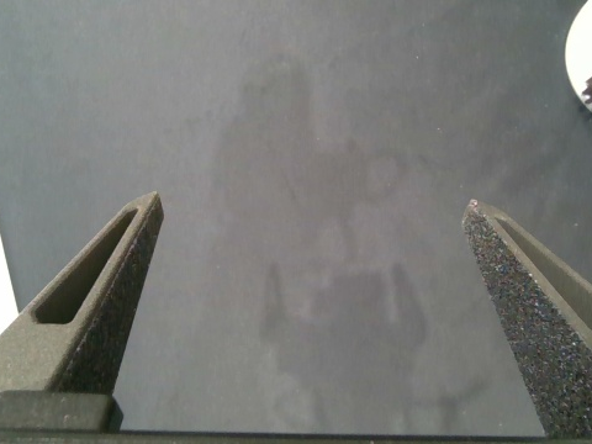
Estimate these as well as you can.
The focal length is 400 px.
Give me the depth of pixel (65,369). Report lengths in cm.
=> 6.7cm
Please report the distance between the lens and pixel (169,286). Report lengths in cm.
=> 35.0cm
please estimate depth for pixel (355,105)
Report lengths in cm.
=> 34.4cm
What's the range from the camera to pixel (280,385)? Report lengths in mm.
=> 334mm
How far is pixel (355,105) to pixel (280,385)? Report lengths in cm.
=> 24.5cm
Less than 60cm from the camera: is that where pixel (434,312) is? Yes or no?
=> yes
